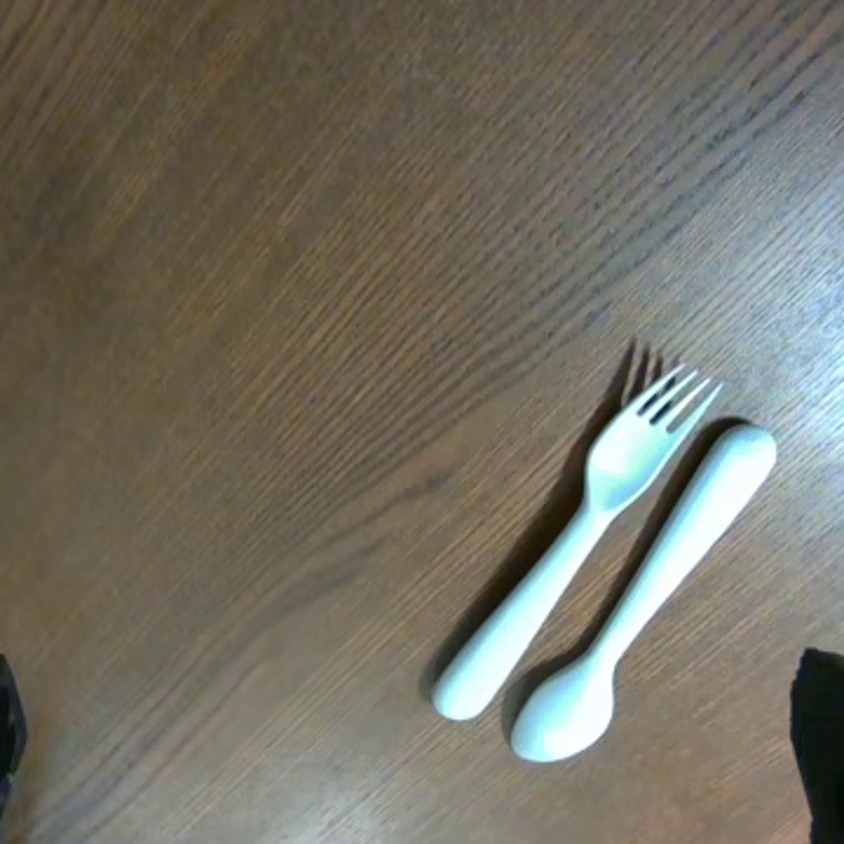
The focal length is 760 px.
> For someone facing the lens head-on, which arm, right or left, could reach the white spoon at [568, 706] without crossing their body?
Left
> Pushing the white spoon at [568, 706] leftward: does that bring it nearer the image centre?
Yes
